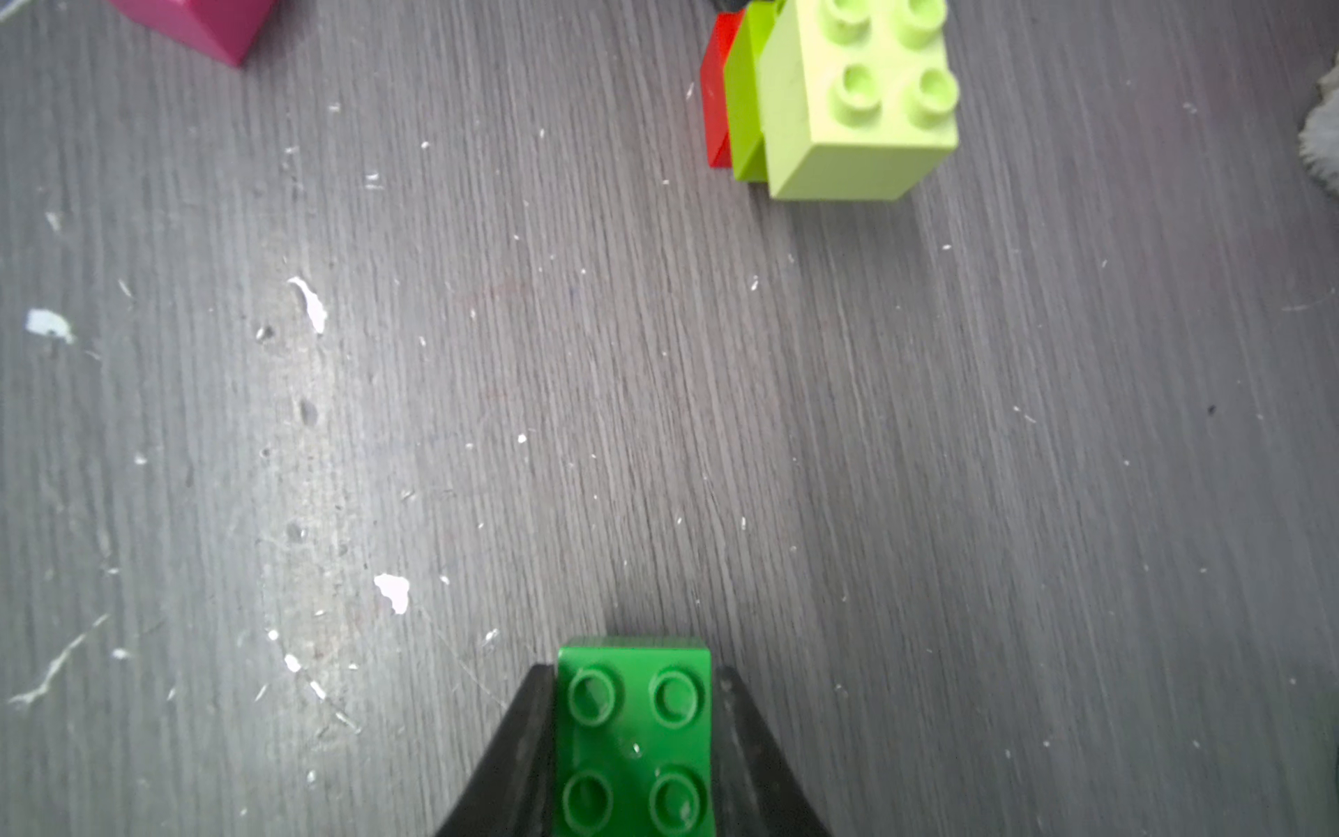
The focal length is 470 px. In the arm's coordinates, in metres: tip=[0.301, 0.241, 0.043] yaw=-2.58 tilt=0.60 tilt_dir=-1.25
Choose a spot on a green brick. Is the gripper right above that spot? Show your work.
Green brick: at (634, 687)
Going straight down, the gripper lands at: (653, 689)
Error right in the image ≈ -0.005 m
Error up in the image ≈ 0.002 m
Image right, in the arm's axes = (cos(yaw), sin(yaw)) = (cos(-2.58), sin(-2.58)) = (-0.846, -0.533)
Image up, in the arm's axes = (-sin(yaw), cos(yaw)) = (0.533, -0.846)
Move = error right * image right + error up * image up = -0.005 * (-0.846, -0.533) + 0.002 * (0.533, -0.846) = (0.005, 0.001) m
Goal = tip + move = (0.301, 0.241) + (0.005, 0.001) = (0.306, 0.242) m
Length of the move = sqrt(0.005^2 + 0.001^2) = 0.005 m
Lined up (within 0.02 m)? 0.005 < 0.02, so yes
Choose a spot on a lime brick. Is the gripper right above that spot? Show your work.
Lime brick: at (736, 114)
Going straight down, the gripper lands at: (653, 689)
Error right in the image ≈ 0.023 m
Error up in the image ≈ 0.129 m
Image right, in the arm's axes = (cos(yaw), sin(yaw)) = (cos(-2.58), sin(-2.58)) = (-0.846, -0.533)
Image up, in the arm's axes = (-sin(yaw), cos(yaw)) = (0.533, -0.846)
Move = error right * image right + error up * image up = 0.023 * (-0.846, -0.533) + 0.129 * (0.533, -0.846) = (0.049, -0.121) m
Goal = tip + move = (0.301, 0.241) + (0.049, -0.121) = (0.350, 0.120) m
Length of the move = sqrt(0.049^2 + (-0.121)^2) = 0.131 m
Lined up (within 0.02 m)? 0.131 >= 0.02, so no
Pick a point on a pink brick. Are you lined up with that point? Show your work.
Pink brick: at (216, 27)
Going straight down, the gripper lands at: (653, 689)
Error right in the image ≈ -0.112 m
Error up in the image ≈ 0.149 m
Image right, in the arm's axes = (cos(yaw), sin(yaw)) = (cos(-2.58), sin(-2.58)) = (-0.846, -0.533)
Image up, in the arm's axes = (-sin(yaw), cos(yaw)) = (0.533, -0.846)
Move = error right * image right + error up * image up = -0.112 * (-0.846, -0.533) + 0.149 * (0.533, -0.846) = (0.174, -0.066) m
Goal = tip + move = (0.301, 0.241) + (0.174, -0.066) = (0.475, 0.175) m
Length of the move = sqrt(0.174^2 + (-0.066)^2) = 0.186 m
Lined up (within 0.02 m)? 0.186 >= 0.02, so no
